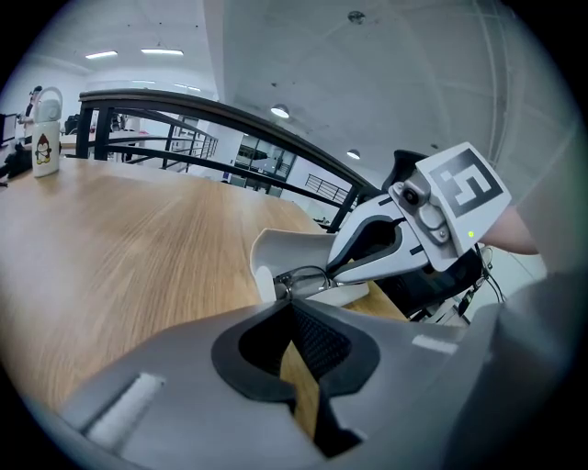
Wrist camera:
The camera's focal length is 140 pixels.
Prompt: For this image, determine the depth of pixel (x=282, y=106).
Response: Roughly 2.813 metres

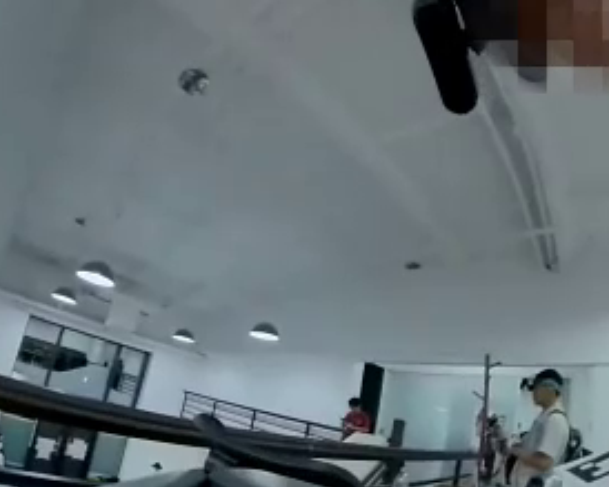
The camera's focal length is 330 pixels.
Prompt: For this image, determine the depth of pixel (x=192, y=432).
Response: Roughly 0.845 metres

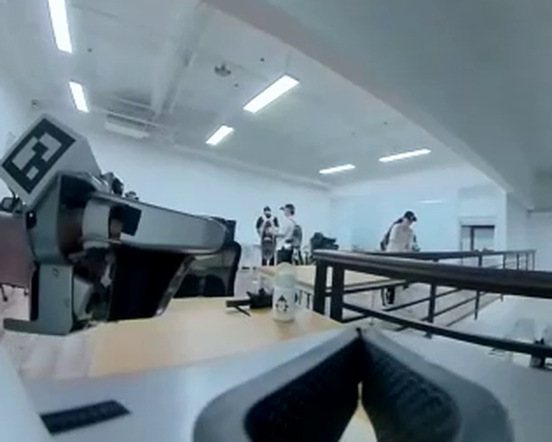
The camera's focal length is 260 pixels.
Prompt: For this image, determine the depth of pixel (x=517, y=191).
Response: Roughly 3.389 metres

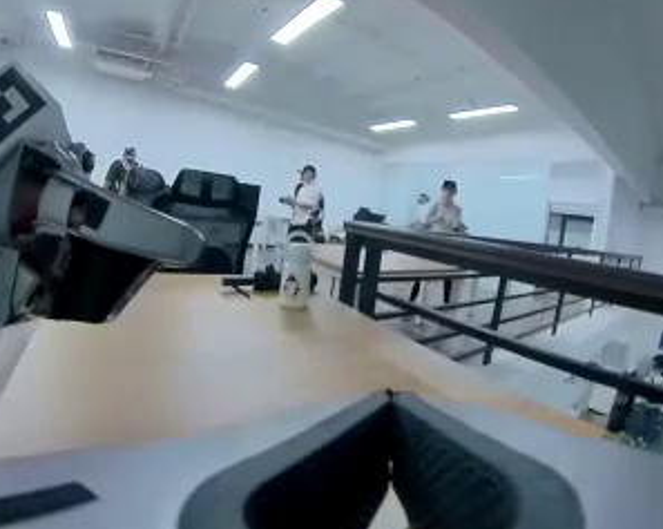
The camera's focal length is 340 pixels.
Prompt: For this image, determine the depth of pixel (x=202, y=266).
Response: Roughly 1.664 metres

